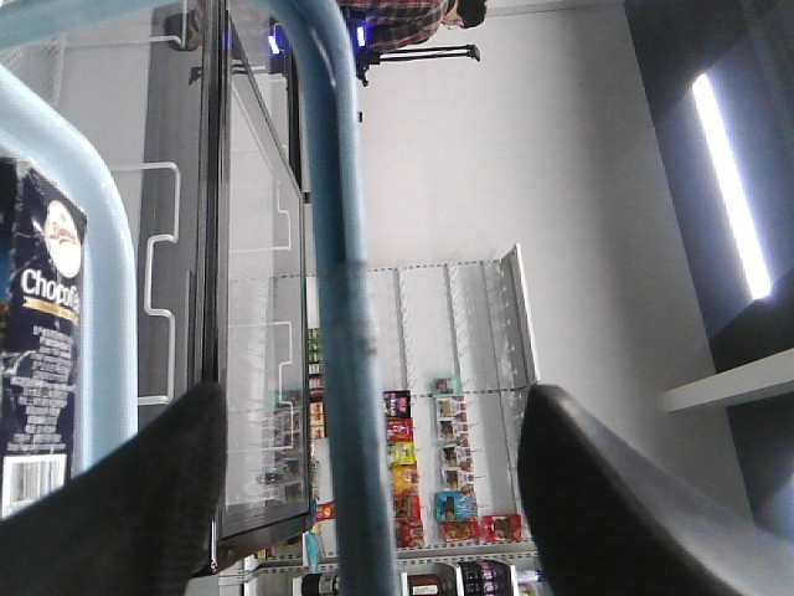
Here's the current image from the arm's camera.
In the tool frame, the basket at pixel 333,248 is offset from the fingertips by 1 centimeter left, 4 centimeters up and 1 centimeter back.
